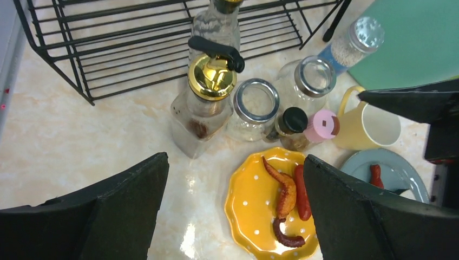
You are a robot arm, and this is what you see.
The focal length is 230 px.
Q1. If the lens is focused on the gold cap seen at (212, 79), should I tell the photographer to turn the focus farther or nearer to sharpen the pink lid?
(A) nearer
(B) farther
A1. B

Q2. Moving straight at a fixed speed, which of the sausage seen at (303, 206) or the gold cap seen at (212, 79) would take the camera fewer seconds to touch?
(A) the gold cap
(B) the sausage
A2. A

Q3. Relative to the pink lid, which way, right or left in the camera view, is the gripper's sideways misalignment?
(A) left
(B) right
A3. A

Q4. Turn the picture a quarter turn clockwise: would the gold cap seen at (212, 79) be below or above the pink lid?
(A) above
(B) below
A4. A

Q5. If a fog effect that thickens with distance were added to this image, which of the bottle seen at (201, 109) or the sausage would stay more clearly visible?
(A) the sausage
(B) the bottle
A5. B

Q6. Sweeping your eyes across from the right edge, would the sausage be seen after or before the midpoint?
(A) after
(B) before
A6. B

